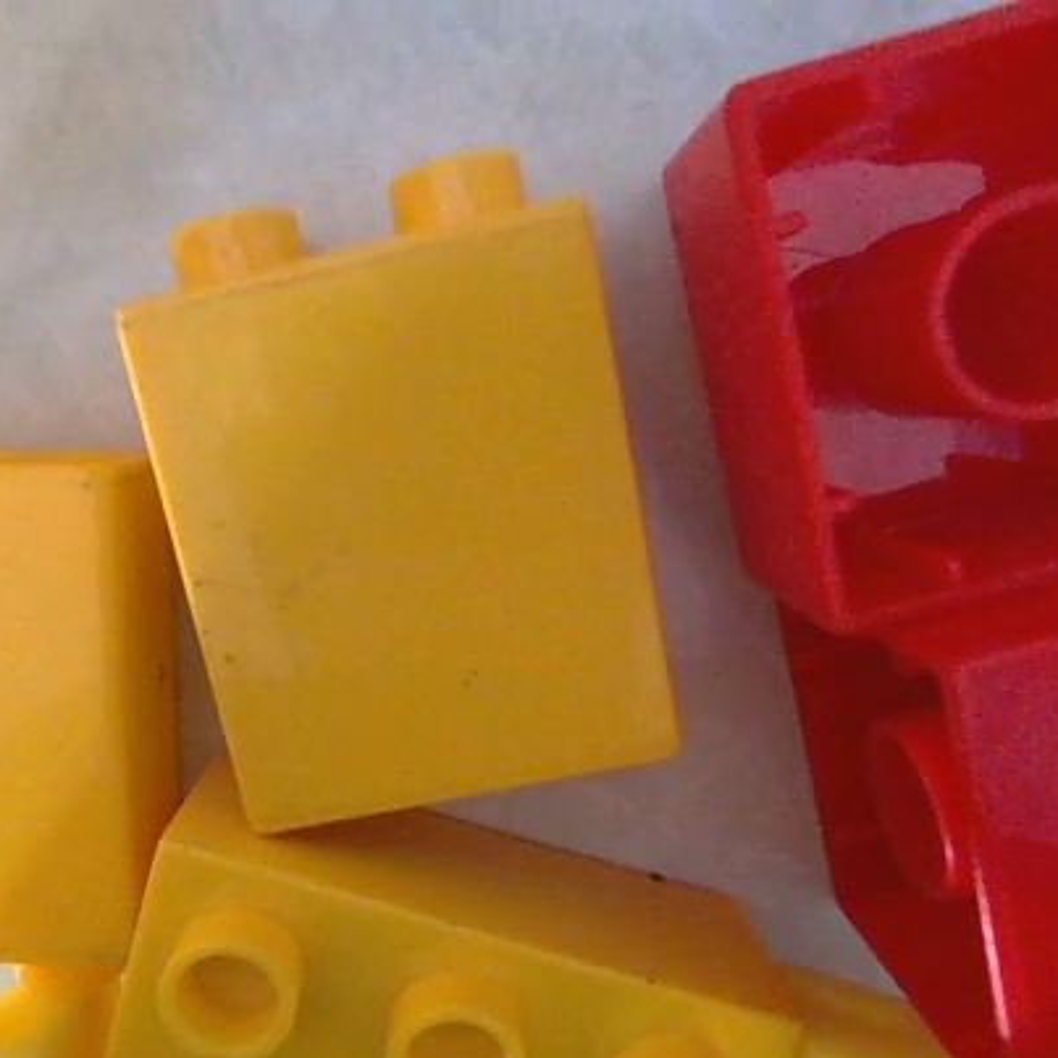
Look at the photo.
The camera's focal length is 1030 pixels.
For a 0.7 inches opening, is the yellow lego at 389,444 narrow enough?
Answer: No.
